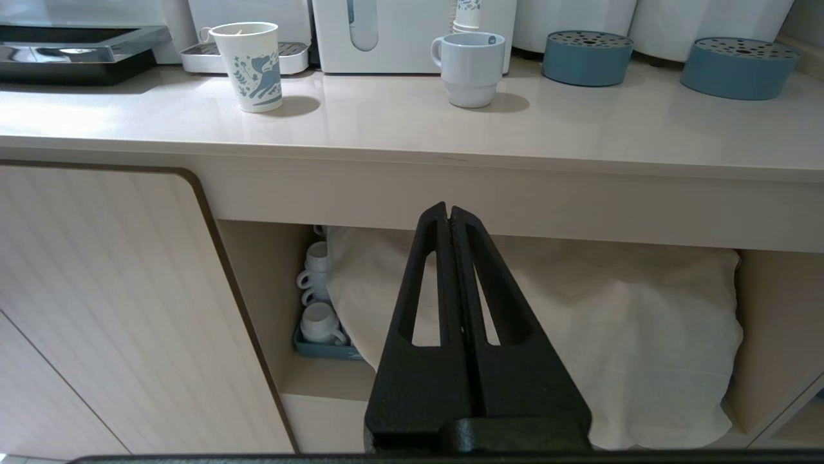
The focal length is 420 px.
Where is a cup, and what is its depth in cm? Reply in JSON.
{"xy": [467, 52], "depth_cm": 47.8}
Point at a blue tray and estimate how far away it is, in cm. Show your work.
Pixel: (310, 350)
Edges: (293, 337), (350, 359)
Size in pixels = √((350 − 293)² + (359 − 337)²) = 61 px
Physical size ≈ 11.8 cm
Distance = focal length × physical size / size in pixels = 420 × 11.8 / 61 = 81.2 cm
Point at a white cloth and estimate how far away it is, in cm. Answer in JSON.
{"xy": [633, 301], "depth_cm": 67.3}
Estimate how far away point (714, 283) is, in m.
0.706
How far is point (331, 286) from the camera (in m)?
0.766
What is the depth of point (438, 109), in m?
0.525
